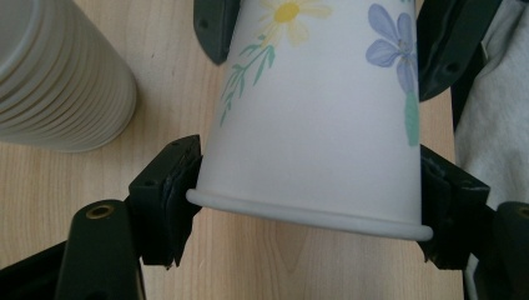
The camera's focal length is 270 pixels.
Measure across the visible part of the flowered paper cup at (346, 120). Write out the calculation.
Actual size ≈ 4.8 cm
Opposite edges: (216, 120), (418, 120)
Size in pixels = 418 − 216 = 202 px
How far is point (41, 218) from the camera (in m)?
0.160
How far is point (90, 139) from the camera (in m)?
0.152
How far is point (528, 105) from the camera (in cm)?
19.4
